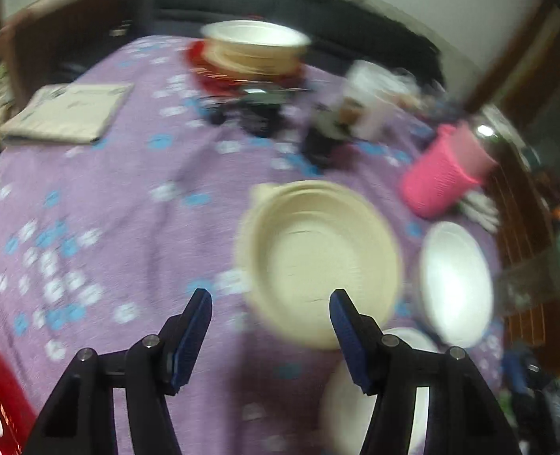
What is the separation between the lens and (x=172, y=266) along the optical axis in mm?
193

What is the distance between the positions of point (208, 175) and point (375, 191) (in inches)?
8.17

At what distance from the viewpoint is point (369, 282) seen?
8.47 inches

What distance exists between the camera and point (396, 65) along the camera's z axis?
3.149 feet

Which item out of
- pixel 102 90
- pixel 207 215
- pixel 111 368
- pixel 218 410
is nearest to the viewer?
pixel 111 368

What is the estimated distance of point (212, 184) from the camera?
0.24 m

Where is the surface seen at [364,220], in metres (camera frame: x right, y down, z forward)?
(0.080, -0.007, 0.222)

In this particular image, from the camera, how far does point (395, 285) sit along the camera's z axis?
19.1 cm

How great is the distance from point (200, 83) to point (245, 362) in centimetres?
35.8

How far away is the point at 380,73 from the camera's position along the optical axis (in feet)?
0.93

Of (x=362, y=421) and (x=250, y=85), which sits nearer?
(x=362, y=421)

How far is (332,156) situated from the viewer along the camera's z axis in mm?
278

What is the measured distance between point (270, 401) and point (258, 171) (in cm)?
22.8

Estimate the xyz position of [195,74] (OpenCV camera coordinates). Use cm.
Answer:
(-11.9, -22.1, 28.6)

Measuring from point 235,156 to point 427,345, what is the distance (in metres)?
0.28

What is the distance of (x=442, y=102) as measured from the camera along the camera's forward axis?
841 millimetres

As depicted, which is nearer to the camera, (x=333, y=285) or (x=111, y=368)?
(x=111, y=368)

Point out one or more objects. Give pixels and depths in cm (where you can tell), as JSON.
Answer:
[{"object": "pink ribbed cup", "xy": [445, 172], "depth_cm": 24.0}, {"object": "white bowl", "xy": [457, 282], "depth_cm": 25.4}, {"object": "cream bowl", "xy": [319, 259], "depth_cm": 23.5}, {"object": "booklet", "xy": [70, 115]}, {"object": "white plate", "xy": [346, 412], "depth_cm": 17.1}]
